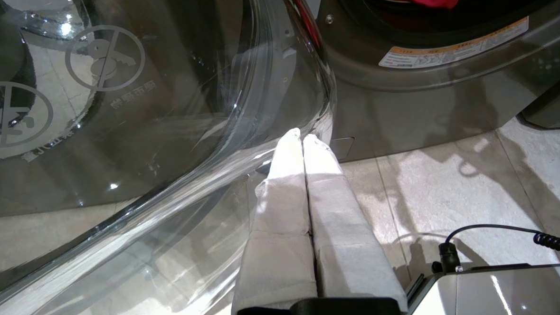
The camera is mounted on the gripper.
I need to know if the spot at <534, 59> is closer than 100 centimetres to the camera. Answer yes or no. Yes
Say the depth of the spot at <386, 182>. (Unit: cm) About 80.1 centimetres.
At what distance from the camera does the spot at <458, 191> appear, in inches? Looks like 30.9 inches.
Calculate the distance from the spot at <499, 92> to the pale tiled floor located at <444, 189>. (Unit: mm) Just about 272 millimetres.
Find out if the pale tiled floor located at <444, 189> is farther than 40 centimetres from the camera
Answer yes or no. Yes
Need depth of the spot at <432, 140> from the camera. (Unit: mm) Looks like 784 millimetres.
